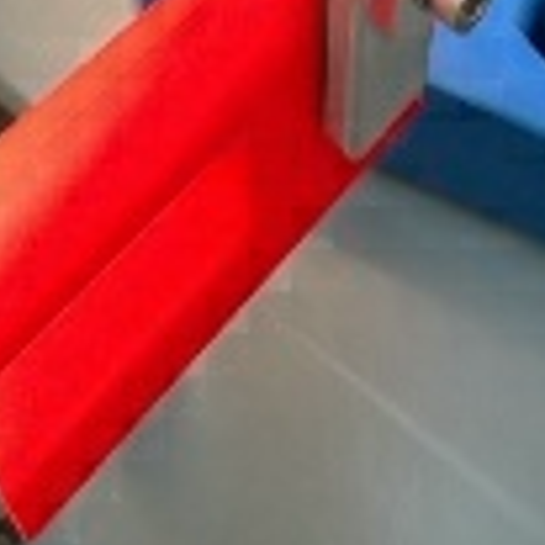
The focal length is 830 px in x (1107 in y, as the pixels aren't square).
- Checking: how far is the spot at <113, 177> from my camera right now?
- About 5.1 inches from the camera.
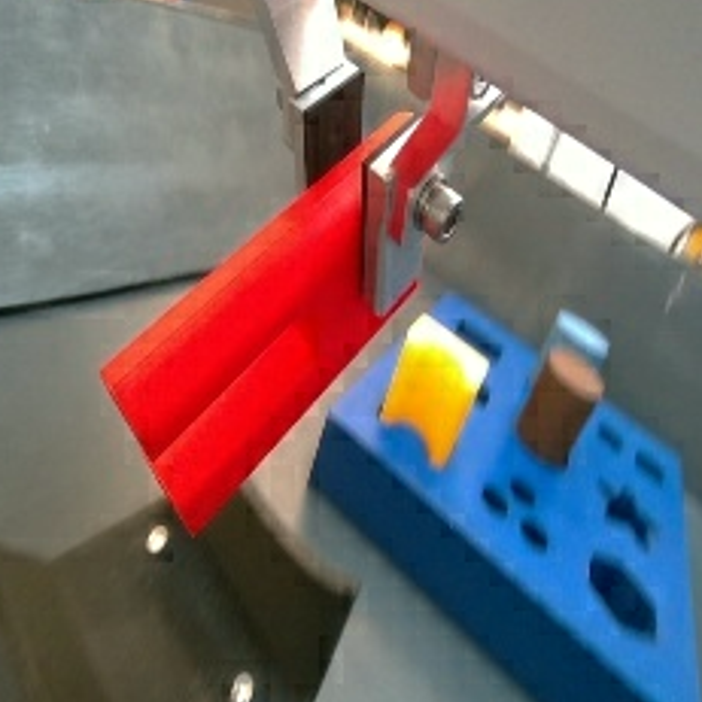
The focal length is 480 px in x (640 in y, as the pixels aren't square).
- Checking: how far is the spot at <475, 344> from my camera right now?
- About 17.8 inches from the camera.
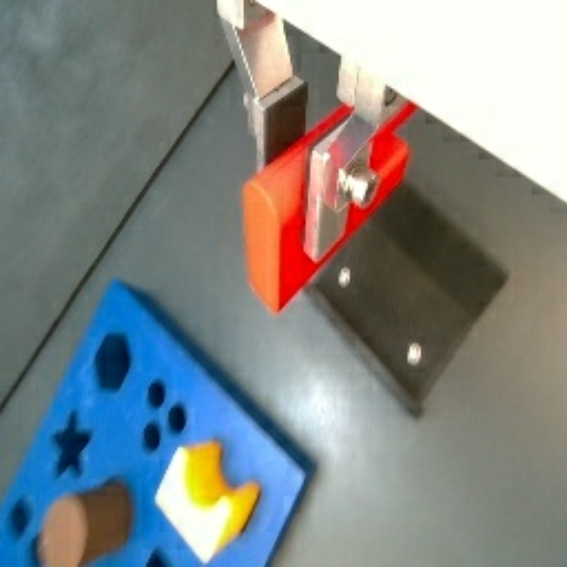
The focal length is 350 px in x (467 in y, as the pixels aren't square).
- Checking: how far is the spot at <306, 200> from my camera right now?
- About 5.3 inches from the camera.
